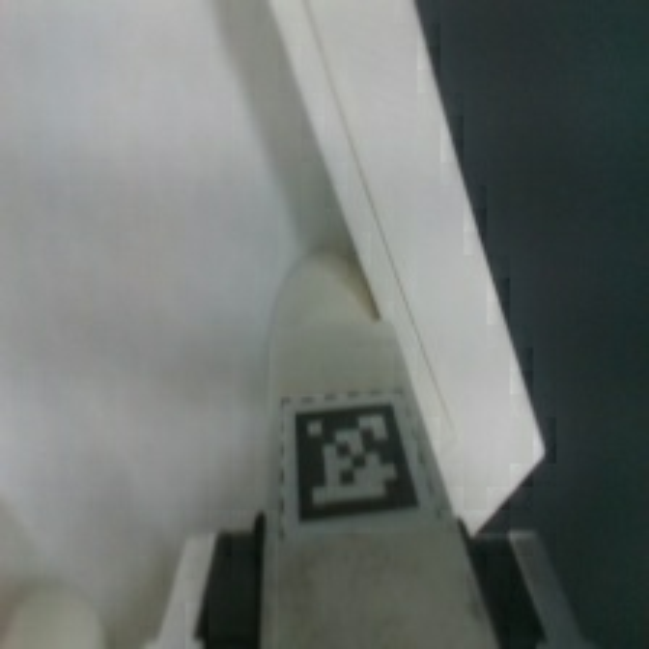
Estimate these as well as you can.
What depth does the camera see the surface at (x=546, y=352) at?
Its depth is about 16.0 cm.
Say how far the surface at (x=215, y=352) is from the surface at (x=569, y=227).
11.7 cm or so.
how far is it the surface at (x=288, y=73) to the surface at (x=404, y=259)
About 4.5 cm apart.
